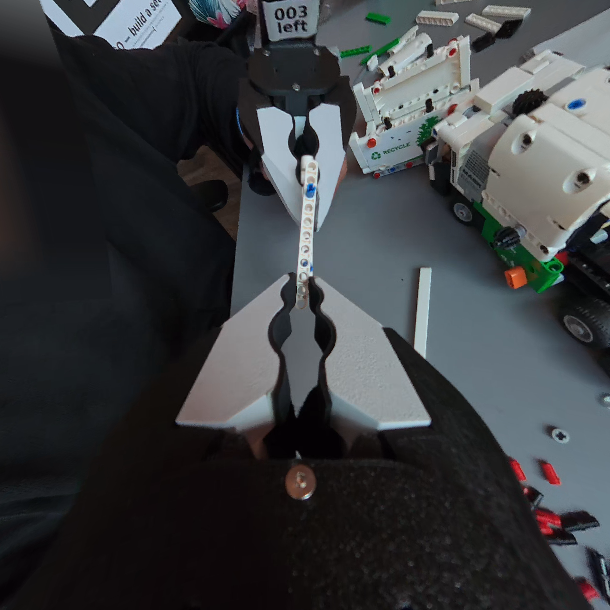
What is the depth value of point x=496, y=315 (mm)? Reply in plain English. 186 mm from the camera.
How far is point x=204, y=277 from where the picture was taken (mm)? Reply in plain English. The camera is 399 mm from point x=204, y=277.
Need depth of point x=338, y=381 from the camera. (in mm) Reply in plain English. I'd estimate 75 mm.
